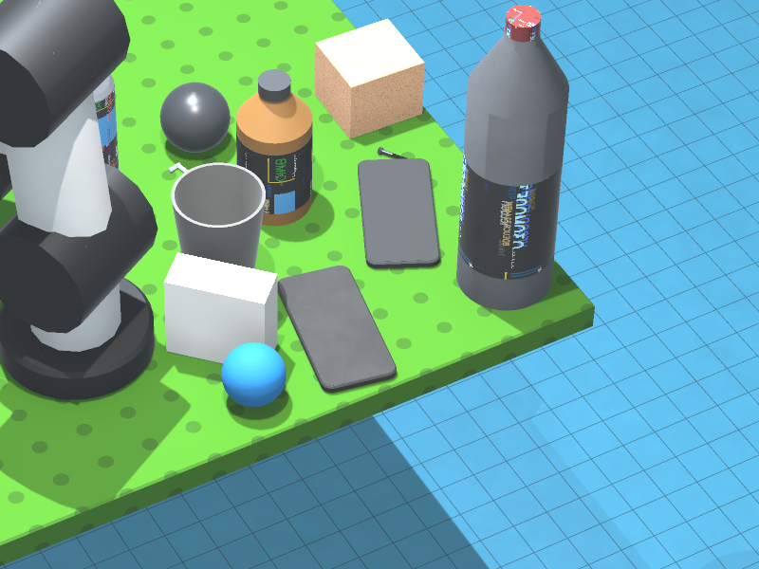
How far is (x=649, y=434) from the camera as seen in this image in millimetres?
3750

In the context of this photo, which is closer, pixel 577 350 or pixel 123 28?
pixel 123 28

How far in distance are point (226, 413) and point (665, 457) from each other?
3.811 ft

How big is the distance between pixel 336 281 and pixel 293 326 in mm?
65

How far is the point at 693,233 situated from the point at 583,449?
16.39 inches

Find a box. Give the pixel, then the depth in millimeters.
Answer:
(218, 307), 2664 millimeters

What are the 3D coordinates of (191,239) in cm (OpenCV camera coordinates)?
(-16.7, -4.0, 269.8)

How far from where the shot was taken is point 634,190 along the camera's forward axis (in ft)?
13.319

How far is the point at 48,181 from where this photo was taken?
2.536m

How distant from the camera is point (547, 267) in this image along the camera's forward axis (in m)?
2.760

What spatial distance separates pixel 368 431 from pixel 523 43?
4.036ft

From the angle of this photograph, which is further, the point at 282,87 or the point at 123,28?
the point at 282,87

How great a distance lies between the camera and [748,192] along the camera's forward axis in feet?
13.323

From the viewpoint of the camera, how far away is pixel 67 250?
8.430ft

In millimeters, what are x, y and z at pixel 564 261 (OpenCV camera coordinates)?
(240, -30, 3961)

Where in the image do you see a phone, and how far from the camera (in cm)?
[398, 213], 284.4 cm

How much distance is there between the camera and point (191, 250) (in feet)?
8.896

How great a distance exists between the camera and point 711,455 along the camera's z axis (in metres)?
3.728

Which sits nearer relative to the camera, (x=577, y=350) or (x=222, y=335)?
(x=222, y=335)
